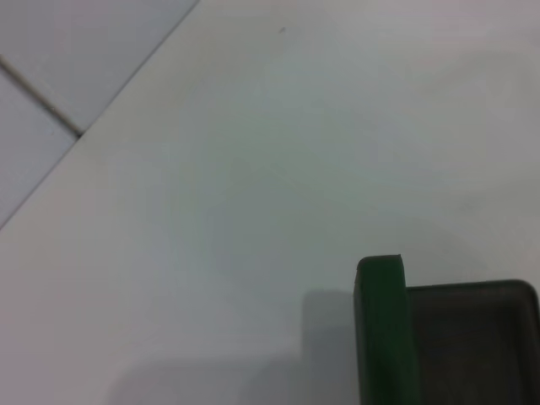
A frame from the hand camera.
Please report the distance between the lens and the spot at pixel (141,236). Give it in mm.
The depth is 283 mm.
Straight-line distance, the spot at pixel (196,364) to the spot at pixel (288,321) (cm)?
My estimate is 4.9 cm.
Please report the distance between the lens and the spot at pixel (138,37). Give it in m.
I'd estimate 0.320 m.
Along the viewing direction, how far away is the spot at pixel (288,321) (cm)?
Approximately 24.8 cm.
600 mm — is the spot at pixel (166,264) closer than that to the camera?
Yep
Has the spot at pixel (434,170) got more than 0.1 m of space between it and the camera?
Yep
